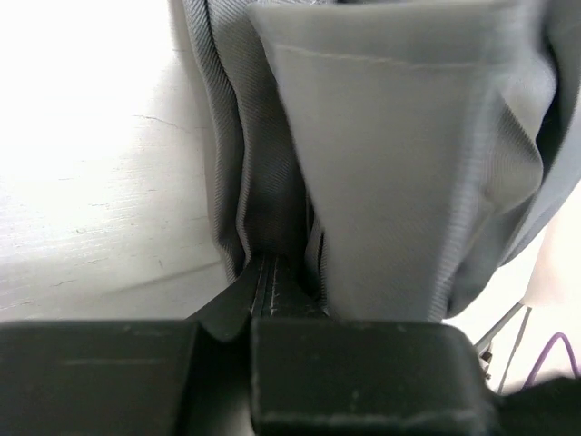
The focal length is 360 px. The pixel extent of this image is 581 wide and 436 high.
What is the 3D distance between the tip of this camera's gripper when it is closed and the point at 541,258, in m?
0.701

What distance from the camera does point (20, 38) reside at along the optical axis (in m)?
0.077

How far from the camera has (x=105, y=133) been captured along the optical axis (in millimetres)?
95

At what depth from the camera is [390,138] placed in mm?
98

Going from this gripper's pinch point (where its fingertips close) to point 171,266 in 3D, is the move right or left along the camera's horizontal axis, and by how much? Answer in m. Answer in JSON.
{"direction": "left", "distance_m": 0.034}

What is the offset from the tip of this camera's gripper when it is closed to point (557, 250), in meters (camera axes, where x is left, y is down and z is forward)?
(-0.501, 0.034, 0.483)

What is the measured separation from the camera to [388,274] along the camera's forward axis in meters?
0.108

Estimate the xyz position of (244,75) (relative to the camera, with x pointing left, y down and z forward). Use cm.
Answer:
(1.3, -4.6, 11.1)

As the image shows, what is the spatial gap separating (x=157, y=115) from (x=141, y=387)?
90mm

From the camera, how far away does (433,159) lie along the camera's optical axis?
0.096 metres

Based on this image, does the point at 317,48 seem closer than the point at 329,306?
Yes

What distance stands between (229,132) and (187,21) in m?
0.034

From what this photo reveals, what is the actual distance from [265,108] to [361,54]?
3.6 centimetres

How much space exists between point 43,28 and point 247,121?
0.189 feet

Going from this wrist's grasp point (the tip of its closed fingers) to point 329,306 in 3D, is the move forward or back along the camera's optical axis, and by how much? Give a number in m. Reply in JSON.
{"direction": "back", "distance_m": 0.025}

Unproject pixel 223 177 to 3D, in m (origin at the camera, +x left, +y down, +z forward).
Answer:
(0.021, -0.015, 0.121)

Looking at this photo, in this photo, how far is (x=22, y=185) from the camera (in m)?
0.085

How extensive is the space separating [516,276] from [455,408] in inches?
26.23

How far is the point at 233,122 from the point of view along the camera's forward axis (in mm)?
116

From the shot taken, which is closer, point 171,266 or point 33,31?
point 33,31

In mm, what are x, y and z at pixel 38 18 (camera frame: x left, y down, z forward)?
(56, -46, 78)

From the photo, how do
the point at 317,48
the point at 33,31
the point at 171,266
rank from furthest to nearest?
the point at 171,266
the point at 317,48
the point at 33,31

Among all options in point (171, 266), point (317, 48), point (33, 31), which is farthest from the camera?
point (171, 266)

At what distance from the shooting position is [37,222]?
8.9 cm

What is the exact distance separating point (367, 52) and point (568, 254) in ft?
2.372

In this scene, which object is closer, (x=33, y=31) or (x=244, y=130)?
(x=33, y=31)

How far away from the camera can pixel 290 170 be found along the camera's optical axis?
0.421 feet
